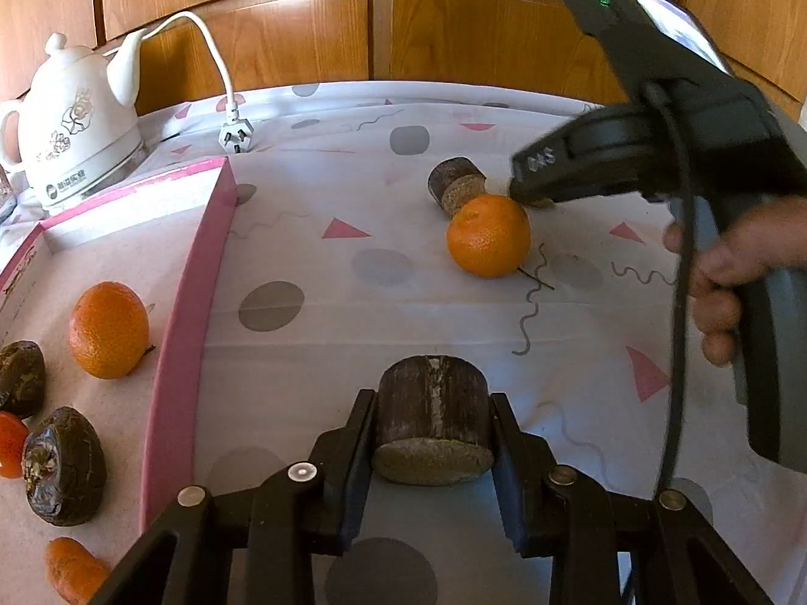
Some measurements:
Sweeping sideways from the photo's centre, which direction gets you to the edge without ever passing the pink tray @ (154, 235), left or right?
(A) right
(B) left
(A)
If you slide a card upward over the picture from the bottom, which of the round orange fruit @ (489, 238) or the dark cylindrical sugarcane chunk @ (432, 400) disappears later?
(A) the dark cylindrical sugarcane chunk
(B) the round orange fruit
(B)
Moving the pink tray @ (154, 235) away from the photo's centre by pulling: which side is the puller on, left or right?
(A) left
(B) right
(A)
